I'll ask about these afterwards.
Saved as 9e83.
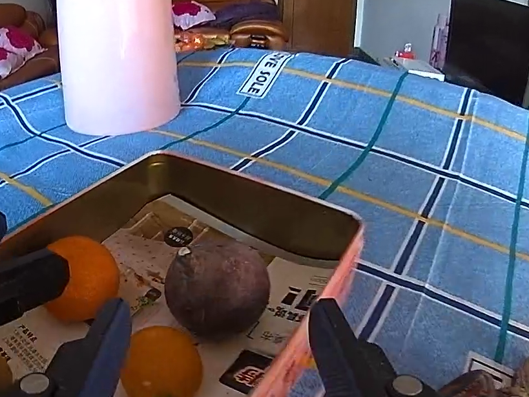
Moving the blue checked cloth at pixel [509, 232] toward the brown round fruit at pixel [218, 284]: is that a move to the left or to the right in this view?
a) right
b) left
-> b) left
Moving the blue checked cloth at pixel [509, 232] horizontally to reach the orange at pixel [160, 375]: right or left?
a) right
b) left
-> b) left
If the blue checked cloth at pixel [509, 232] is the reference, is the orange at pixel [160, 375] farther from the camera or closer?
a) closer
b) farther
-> a) closer
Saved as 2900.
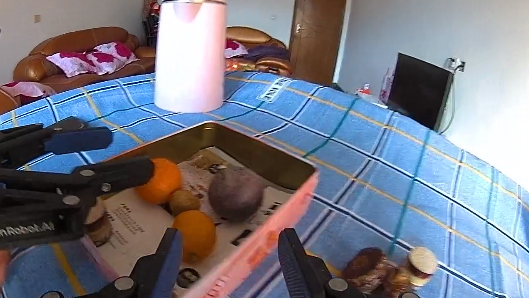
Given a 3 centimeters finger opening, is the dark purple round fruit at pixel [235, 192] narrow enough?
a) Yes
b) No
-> b) No
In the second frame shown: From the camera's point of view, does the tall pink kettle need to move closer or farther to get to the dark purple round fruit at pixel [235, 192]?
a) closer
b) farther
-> a) closer
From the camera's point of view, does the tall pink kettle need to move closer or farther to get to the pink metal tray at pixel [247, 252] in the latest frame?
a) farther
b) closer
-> b) closer
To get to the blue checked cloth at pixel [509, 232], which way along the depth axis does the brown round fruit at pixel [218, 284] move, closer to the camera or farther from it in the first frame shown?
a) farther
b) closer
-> a) farther
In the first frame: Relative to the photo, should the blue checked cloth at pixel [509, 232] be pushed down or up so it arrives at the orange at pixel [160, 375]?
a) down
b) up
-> a) down
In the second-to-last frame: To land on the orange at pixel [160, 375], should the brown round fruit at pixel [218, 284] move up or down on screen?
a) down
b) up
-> a) down
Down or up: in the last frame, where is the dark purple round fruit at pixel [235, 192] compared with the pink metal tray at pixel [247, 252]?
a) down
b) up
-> b) up
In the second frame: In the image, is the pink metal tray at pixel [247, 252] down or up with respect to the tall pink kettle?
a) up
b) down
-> b) down
